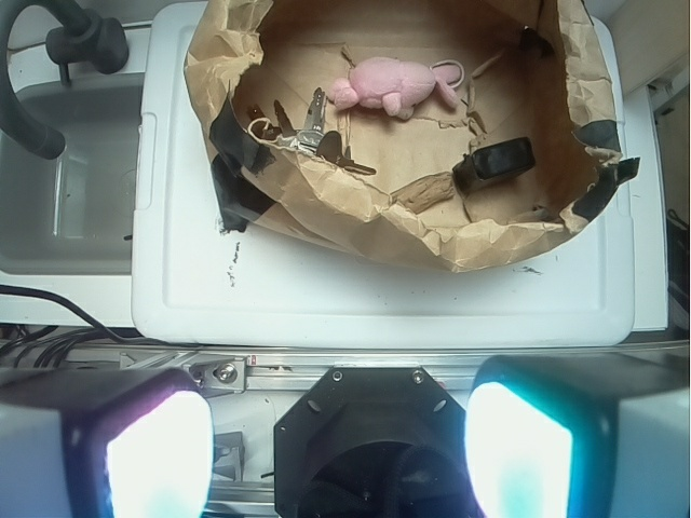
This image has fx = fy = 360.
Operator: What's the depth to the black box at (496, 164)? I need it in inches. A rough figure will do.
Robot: 10 in
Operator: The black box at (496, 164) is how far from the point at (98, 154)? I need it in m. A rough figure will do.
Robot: 0.32 m
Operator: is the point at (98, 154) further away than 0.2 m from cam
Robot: Yes
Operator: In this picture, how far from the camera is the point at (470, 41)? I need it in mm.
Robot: 286 mm
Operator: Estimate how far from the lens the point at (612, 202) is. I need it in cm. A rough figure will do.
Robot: 28 cm
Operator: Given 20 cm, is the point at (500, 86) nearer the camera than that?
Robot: No
